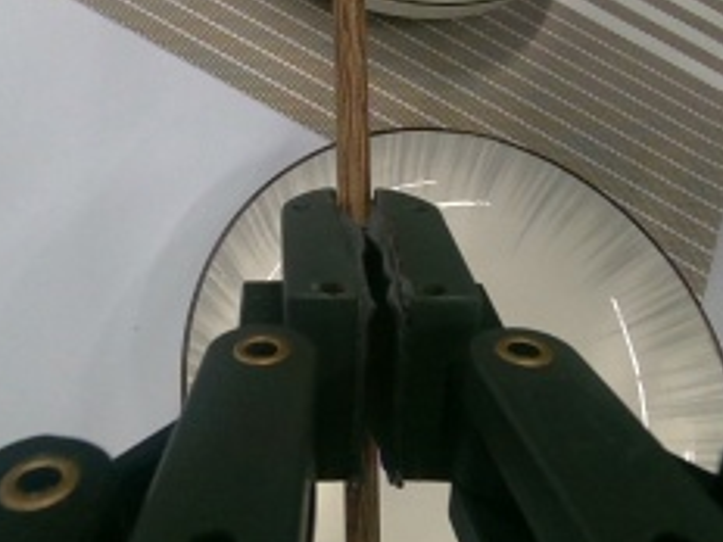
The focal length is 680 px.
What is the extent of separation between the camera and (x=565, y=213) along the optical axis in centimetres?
26.1

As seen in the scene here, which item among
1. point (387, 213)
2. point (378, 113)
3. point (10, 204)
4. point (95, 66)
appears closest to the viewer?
point (387, 213)

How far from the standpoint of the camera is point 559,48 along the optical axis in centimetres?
34.2

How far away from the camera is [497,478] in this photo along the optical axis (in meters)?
0.078

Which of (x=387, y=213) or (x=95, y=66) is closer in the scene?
(x=387, y=213)

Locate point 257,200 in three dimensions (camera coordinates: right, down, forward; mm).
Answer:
(-34, -23, 218)

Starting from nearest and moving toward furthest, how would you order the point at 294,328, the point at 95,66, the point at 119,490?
the point at 119,490 → the point at 294,328 → the point at 95,66

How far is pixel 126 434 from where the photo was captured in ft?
0.710

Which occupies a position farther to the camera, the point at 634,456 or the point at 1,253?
the point at 1,253

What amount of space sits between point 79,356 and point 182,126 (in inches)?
4.02

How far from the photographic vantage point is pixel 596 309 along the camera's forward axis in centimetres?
26.2

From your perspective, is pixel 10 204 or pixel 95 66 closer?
pixel 10 204

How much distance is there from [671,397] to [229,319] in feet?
0.518

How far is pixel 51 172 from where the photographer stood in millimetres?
247

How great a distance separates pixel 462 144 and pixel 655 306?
0.301 ft

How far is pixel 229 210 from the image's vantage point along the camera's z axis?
10.22 inches

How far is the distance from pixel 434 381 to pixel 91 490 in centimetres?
4.6

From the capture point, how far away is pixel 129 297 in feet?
0.772

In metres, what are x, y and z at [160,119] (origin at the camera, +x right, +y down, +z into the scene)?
(-0.082, -0.061, 0.268)

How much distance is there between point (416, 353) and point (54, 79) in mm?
236

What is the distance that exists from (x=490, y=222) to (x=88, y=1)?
0.642 ft

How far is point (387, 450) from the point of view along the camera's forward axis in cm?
9.4

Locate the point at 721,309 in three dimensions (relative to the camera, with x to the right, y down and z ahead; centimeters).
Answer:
(15.4, 1.7, 30.3)
